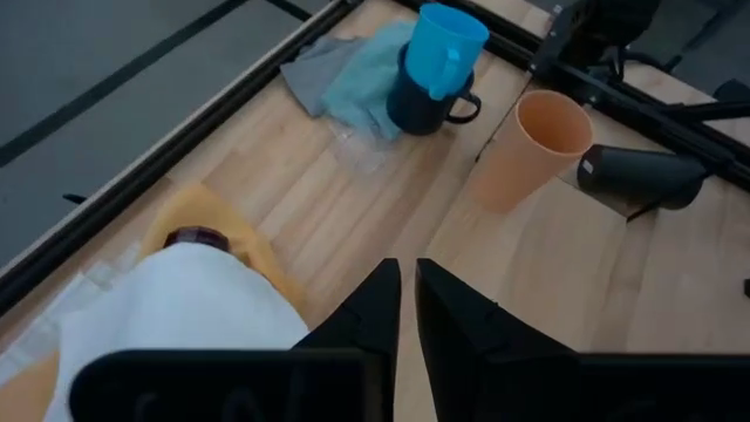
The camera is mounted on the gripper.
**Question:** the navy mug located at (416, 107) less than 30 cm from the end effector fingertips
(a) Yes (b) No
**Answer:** b

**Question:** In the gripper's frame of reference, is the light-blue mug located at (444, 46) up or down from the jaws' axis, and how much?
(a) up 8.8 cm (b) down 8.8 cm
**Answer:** a

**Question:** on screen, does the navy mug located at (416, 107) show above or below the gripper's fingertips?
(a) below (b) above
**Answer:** b

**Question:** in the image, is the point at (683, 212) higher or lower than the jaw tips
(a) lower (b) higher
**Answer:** b

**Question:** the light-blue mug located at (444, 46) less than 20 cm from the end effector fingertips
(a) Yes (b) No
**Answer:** b

